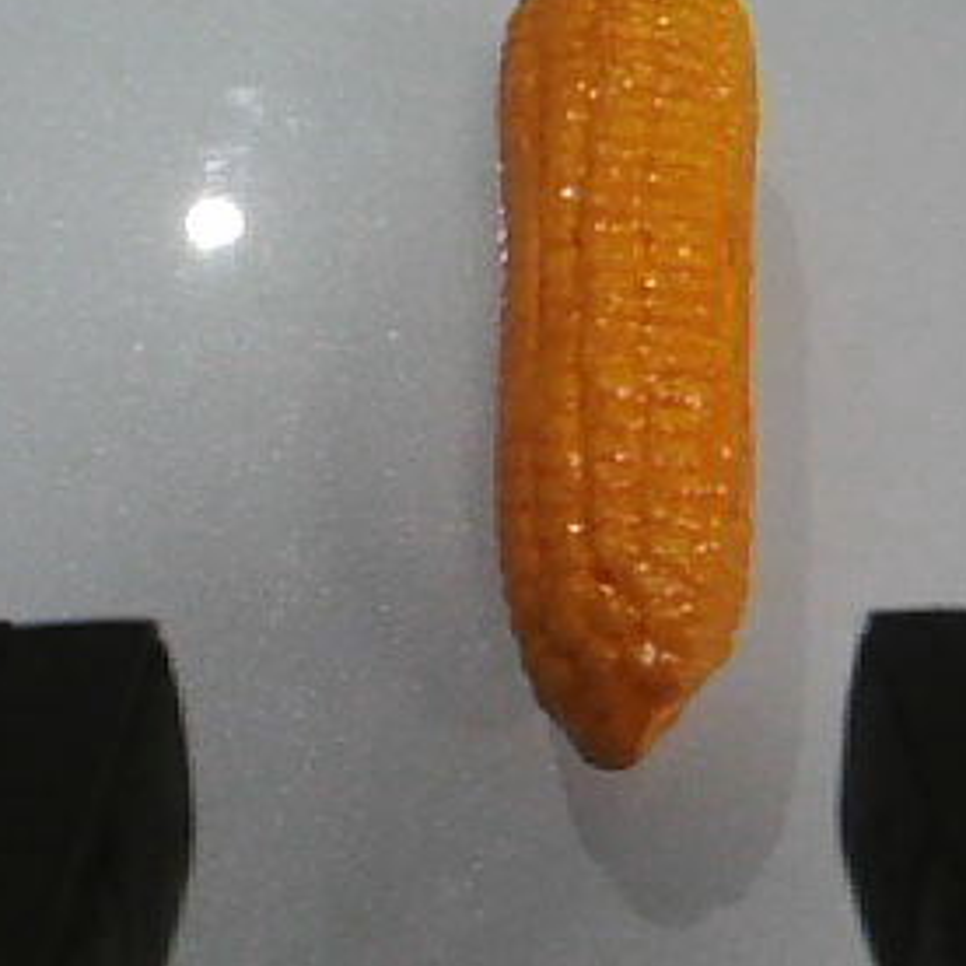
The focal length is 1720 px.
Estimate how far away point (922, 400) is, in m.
0.294
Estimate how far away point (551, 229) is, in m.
0.263
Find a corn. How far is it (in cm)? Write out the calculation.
Position in the image: (628, 78)
Endpoints: (502, 357), (747, 359)
Span in pixels = sqrt((747 - 502)^2 + (359 - 357)^2) = 245 px
Real span: about 3.6 cm
Distance from the camera = focal length * real span / span in pixels = 1720 * 3.6 / 245 = 25.3 cm
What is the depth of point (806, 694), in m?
0.270
